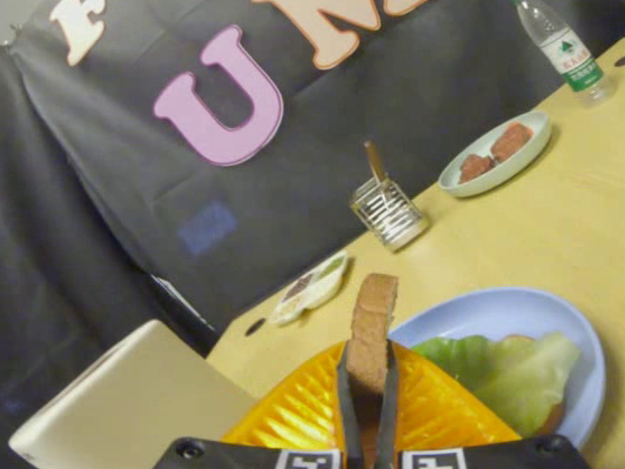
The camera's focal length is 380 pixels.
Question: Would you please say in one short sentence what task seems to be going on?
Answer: The gripper seems to be making a sandwich.

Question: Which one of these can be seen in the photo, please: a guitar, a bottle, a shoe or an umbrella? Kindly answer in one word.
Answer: Bottle

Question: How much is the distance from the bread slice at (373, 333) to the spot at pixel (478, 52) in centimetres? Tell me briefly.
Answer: Straight line: 84.3 cm.

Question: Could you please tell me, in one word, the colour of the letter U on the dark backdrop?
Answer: Purple

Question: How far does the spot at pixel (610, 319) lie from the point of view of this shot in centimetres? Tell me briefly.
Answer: Roughly 17.4 cm.

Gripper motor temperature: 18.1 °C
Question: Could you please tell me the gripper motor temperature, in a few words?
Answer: It is 18.1 °C

